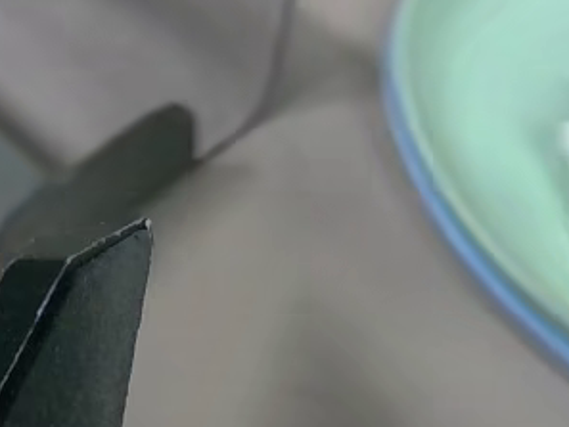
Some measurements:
Depth reading at the spot at [343, 192]?
(A) 2.9 inches
(B) 4.6 inches
(C) 11.9 inches
(D) 7.4 inches
(D) 7.4 inches
Depth of the spot at [483, 156] from the viewer?
(A) 7.2 inches
(B) 11.2 inches
(A) 7.2 inches
Where along the depth axis is the spot at [451, 385], counting from the camera?
(A) 11.0 inches
(B) 3.5 inches
(C) 2.0 inches
(D) 6.2 inches
(D) 6.2 inches
From the camera, how far is the spot at [318, 284]?
(A) 6.7 inches
(B) 3.7 inches
(A) 6.7 inches
